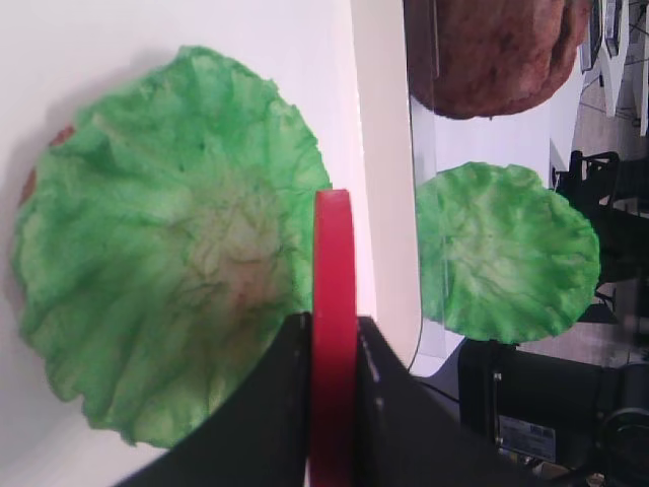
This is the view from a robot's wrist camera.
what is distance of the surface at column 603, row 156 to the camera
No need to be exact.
245 centimeters

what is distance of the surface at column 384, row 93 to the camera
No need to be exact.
24 centimeters

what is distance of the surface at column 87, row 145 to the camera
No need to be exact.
11 centimeters

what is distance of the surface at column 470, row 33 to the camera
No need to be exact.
24 centimeters

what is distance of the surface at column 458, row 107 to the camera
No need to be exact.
25 centimeters

